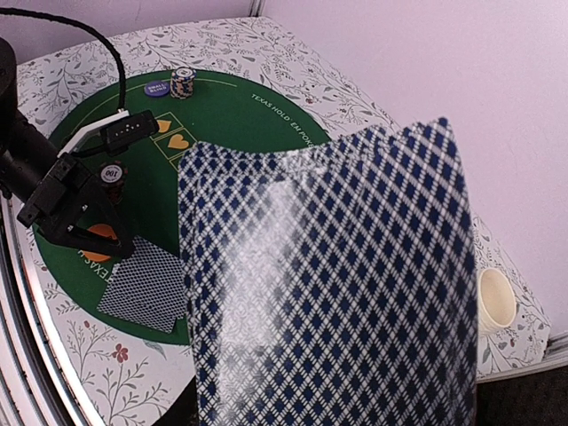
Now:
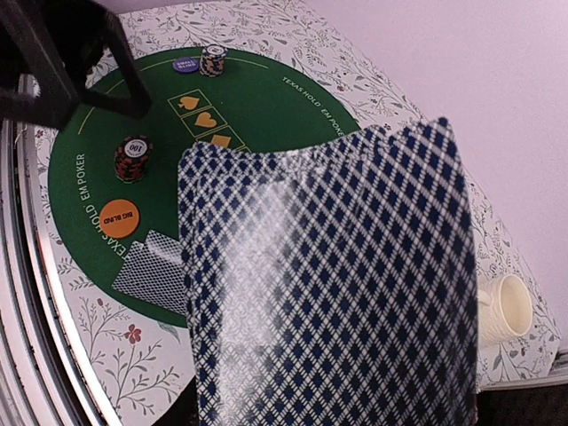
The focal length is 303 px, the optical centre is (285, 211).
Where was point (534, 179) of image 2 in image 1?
[508, 173]
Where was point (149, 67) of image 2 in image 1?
[121, 92]
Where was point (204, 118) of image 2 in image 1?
[177, 140]
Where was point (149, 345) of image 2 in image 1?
[136, 363]
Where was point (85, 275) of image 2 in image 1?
[71, 299]
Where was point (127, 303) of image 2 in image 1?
[112, 324]
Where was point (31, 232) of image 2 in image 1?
[17, 261]
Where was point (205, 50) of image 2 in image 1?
[174, 73]
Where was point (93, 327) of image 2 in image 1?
[82, 348]
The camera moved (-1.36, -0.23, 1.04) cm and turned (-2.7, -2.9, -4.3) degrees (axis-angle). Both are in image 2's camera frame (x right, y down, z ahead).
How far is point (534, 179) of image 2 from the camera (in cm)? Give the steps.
In image 1: (508, 173)
Lens distortion: too large to triangulate
Depth ≈ 43.0 cm
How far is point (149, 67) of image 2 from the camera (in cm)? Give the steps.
In image 1: (121, 92)
Lens distortion: too large to triangulate
Depth ≈ 43.6 cm
